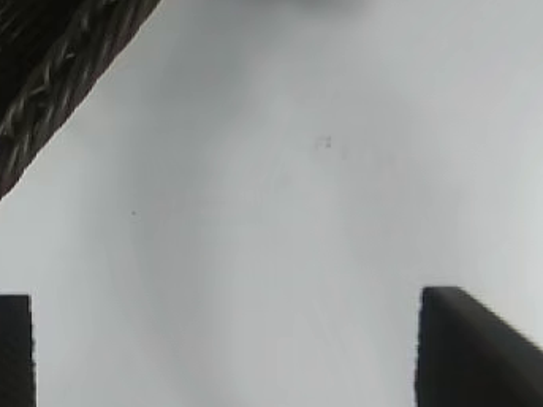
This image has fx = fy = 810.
How far would I have to move to get from the surface at (x=423, y=30) to the surface at (x=477, y=328) in a straight line? -> about 0.194 m
Camera distance of the surface at (x=423, y=30)? -> about 0.283 m
How far away does the surface at (x=273, y=26) sit from the point where this was shot? -> about 0.298 m
From the camera, how far is the surface at (x=162, y=46)? -> about 0.313 m
